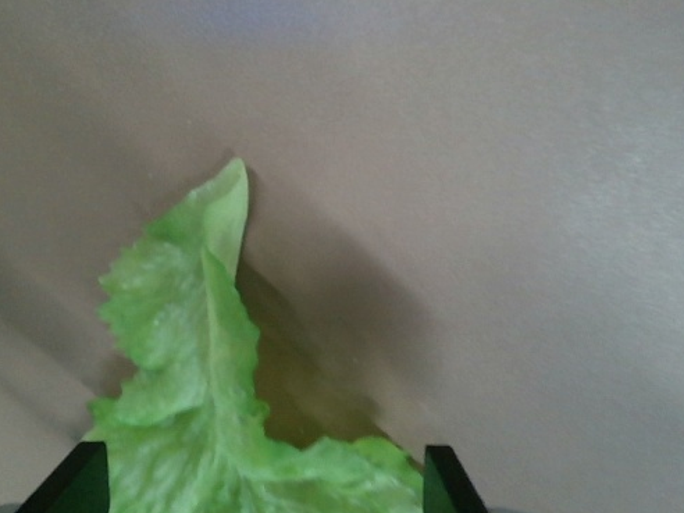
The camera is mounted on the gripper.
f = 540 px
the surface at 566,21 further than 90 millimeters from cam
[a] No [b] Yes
b
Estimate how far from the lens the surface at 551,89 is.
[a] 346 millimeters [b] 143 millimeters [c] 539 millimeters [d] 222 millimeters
b
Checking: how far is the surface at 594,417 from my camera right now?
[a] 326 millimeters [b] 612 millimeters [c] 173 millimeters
c
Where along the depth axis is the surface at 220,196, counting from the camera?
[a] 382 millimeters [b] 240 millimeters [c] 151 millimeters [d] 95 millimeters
c
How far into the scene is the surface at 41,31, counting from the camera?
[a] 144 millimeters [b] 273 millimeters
a
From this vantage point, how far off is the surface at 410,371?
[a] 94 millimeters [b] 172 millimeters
b
